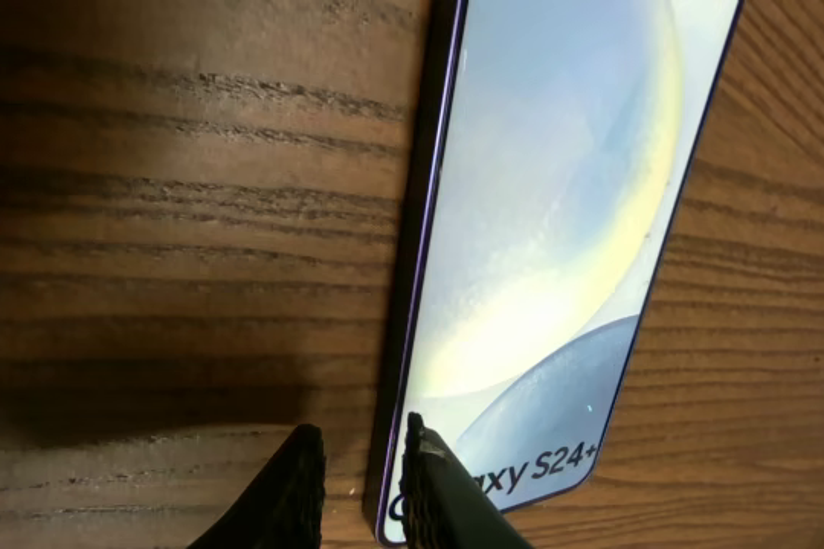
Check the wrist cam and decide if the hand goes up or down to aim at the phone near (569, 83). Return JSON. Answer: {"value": "up"}
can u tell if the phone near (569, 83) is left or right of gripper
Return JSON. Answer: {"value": "right"}
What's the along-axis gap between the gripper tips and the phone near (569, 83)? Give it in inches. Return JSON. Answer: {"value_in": 1.3}
